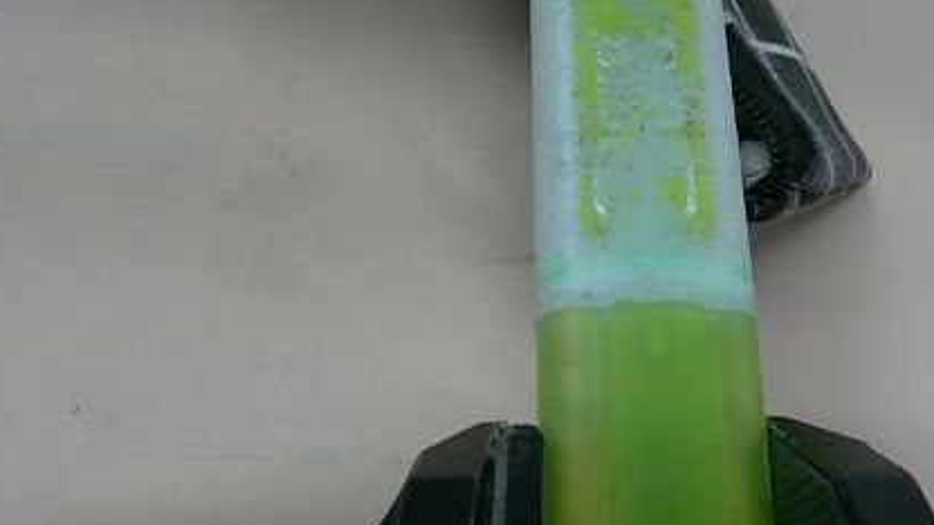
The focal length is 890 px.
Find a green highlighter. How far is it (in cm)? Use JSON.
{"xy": [654, 411], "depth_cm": 9.1}
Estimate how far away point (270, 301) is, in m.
0.189
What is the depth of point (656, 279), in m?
0.097
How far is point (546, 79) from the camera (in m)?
0.106
